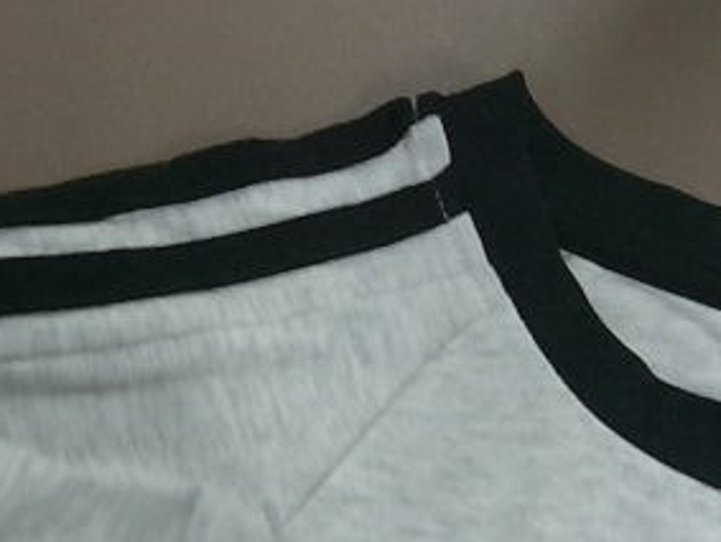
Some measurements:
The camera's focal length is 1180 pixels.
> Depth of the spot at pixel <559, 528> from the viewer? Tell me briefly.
The spot at pixel <559, 528> appears at a camera distance of 25.1 cm.
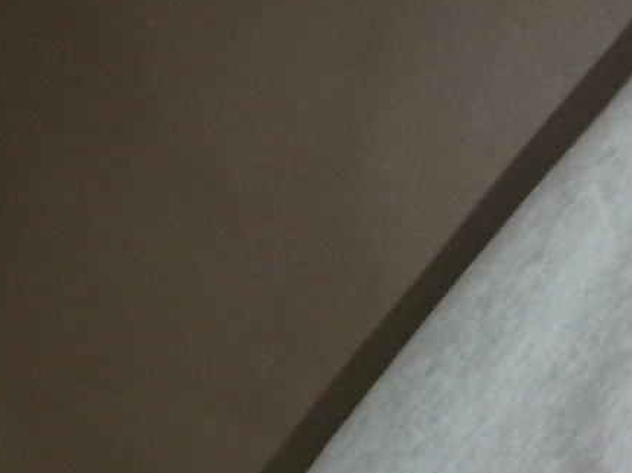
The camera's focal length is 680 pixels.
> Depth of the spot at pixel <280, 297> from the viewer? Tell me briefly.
The spot at pixel <280, 297> appears at a camera distance of 16.9 cm.
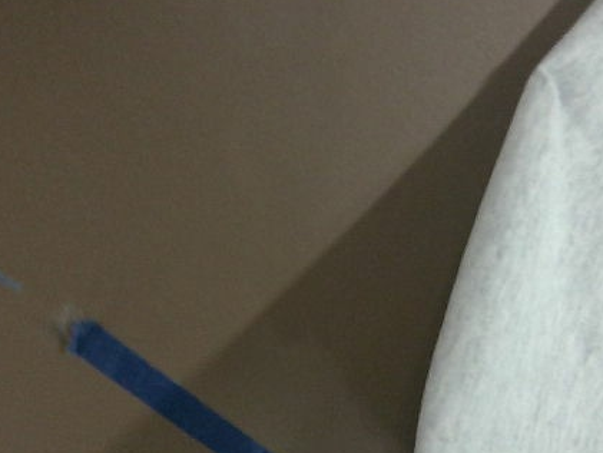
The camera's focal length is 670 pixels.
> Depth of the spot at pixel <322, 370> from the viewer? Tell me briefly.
The spot at pixel <322, 370> appears at a camera distance of 19.3 cm.
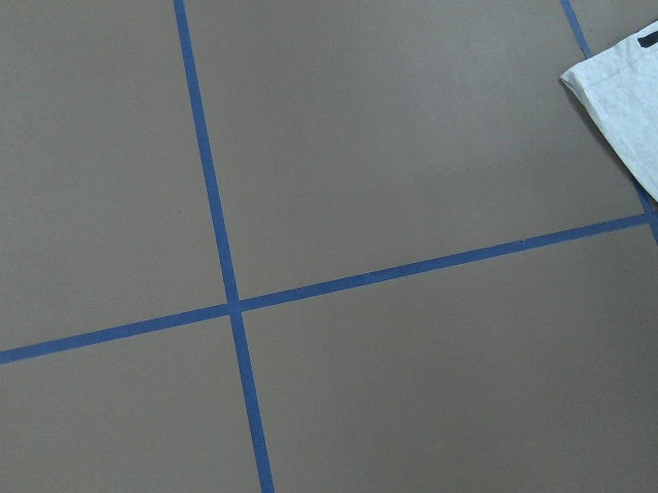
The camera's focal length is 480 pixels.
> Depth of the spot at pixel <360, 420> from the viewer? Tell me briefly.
The spot at pixel <360, 420> appears at a camera distance of 39.7 cm.
